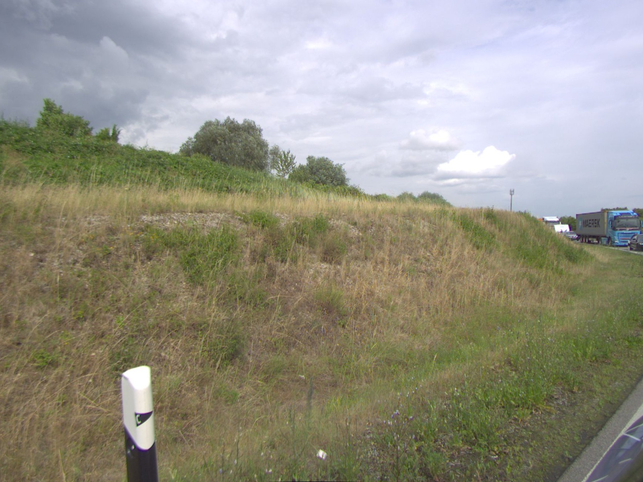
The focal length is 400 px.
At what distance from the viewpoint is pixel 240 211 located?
827 centimetres

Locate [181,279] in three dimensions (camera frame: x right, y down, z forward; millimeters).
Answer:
(-2107, 565, 5994)

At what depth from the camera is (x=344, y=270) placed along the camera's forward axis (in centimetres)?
808

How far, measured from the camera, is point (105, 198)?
24.2ft

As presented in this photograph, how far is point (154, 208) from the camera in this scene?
301 inches

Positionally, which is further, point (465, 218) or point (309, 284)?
point (465, 218)

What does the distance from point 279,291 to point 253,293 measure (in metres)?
0.59

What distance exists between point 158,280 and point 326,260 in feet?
11.7

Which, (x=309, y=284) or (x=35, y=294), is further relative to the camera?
(x=309, y=284)

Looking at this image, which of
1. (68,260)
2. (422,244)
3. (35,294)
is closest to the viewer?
(35,294)

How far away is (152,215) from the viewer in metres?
7.29

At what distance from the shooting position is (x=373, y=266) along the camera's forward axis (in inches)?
351

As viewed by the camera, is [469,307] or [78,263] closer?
[78,263]

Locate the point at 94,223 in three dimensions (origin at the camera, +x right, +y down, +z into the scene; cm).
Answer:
(-359, -26, 625)

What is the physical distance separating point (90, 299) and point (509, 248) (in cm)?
1605

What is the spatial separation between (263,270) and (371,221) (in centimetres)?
507

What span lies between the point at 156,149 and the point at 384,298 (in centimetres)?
2032

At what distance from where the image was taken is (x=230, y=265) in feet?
21.7

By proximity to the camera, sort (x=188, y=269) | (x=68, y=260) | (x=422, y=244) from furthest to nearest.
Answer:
(x=422, y=244)
(x=188, y=269)
(x=68, y=260)

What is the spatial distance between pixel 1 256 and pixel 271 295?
3.52m

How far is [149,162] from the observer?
68.0ft

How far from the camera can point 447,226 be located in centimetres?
1457

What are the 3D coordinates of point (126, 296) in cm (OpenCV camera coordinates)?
(-260, 71, 529)
